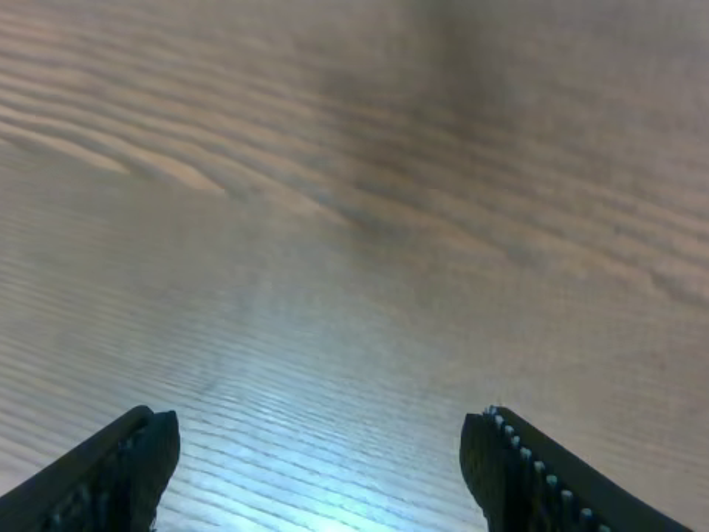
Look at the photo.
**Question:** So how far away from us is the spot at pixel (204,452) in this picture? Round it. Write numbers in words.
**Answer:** Twenty-six centimetres

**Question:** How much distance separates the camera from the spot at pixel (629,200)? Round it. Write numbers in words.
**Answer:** Twenty-seven centimetres

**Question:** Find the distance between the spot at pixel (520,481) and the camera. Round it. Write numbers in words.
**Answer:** Eight centimetres

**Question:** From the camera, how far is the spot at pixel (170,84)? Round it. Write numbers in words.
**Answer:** Twenty-eight centimetres

